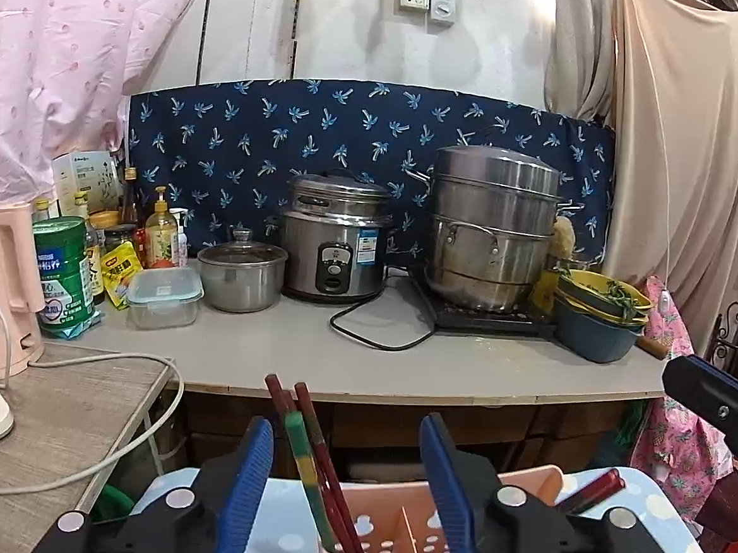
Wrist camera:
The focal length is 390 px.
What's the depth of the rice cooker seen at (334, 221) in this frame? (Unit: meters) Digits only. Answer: 0.759
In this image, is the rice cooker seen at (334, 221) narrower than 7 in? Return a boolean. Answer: False
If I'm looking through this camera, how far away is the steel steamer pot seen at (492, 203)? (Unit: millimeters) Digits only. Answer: 664
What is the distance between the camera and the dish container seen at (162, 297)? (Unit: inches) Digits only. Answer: 25.2
